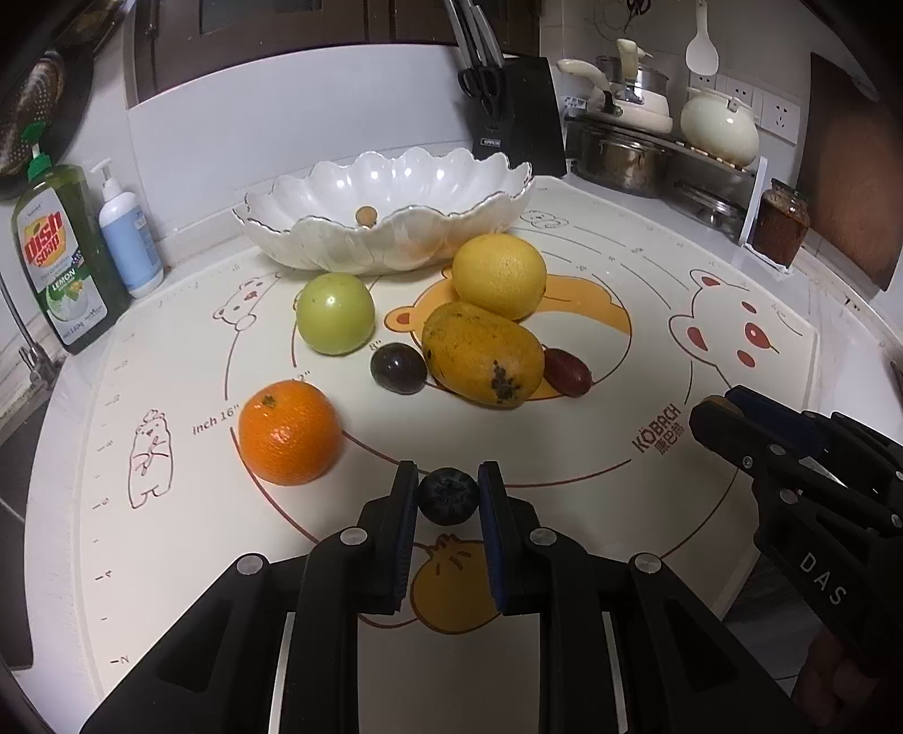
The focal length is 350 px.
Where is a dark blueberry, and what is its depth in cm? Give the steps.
Location: (446, 493)
Edges: (448, 467), (448, 525)
Size in pixels = 525 - 467 = 58 px
True size ≈ 2.0 cm
Distance = focal length * true size / size in pixels = 350 * 2.0 / 58 = 12.1 cm
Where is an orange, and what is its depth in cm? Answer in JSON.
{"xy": [289, 432], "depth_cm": 12.5}
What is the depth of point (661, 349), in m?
0.205
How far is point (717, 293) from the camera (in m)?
0.267
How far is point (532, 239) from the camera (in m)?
0.321
